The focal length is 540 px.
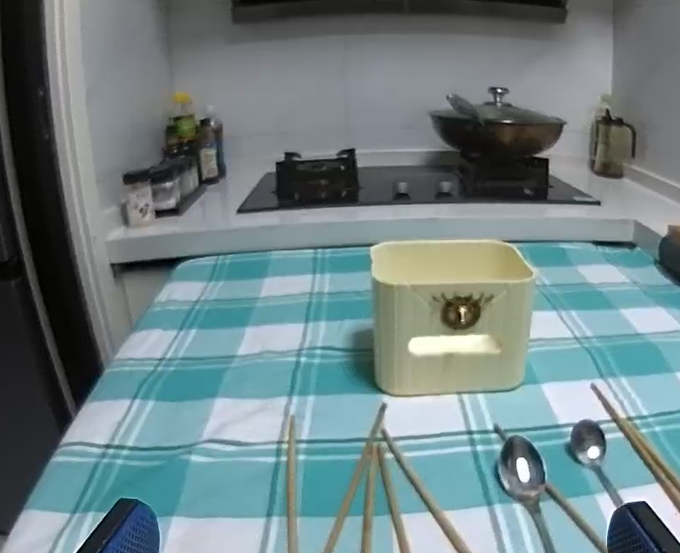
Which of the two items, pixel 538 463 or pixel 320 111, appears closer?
pixel 538 463

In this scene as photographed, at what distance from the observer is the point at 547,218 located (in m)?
0.95

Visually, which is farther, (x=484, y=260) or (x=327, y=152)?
(x=327, y=152)

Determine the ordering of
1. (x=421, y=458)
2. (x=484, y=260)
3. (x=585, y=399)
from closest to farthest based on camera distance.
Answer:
(x=421, y=458), (x=585, y=399), (x=484, y=260)

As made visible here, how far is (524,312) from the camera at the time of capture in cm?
50.4

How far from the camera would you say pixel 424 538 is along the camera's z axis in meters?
0.36

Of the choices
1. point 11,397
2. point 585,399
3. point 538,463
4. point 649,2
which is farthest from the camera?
point 649,2

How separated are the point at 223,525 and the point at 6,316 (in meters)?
0.83

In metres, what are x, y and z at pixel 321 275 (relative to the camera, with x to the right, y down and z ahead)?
(-0.030, -0.002, 0.867)

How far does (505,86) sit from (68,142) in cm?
113.6

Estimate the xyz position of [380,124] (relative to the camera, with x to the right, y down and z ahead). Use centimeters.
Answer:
(10.8, -42.7, 146.4)

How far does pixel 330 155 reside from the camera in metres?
1.49

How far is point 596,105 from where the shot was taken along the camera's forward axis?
4.655 ft

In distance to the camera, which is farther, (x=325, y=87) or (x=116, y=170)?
(x=325, y=87)

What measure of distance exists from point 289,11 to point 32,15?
76.7 cm

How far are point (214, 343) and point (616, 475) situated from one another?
488 millimetres

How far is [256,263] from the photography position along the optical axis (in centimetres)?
92.9

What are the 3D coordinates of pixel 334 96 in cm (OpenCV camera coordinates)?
(-2.1, -50.2, 143.6)

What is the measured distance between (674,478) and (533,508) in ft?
0.47

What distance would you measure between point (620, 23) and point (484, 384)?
1311 millimetres

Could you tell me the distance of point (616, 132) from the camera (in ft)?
4.28

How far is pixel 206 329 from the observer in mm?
710

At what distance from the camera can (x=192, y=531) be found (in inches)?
14.73
